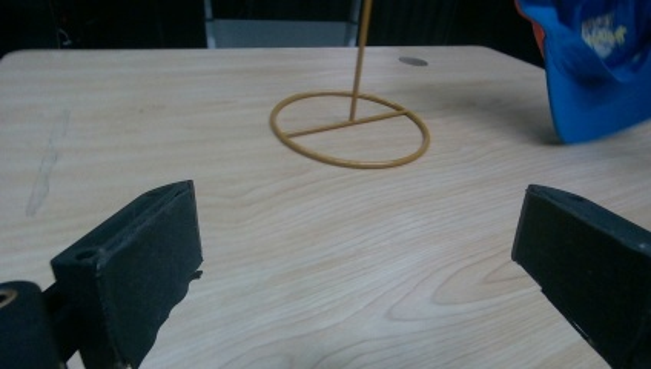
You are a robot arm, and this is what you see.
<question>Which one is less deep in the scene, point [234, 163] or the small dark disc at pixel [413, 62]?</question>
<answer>Pretty sure it's point [234, 163].</answer>
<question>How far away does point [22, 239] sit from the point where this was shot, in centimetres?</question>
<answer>About 18.7 centimetres.</answer>
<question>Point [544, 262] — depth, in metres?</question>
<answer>I'd say 0.083 metres.</answer>
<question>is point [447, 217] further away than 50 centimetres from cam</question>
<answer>no</answer>
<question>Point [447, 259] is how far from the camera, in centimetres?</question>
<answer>It's roughly 20.7 centimetres from the lens.</answer>
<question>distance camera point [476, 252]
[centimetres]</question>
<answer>Roughly 21.4 centimetres.</answer>
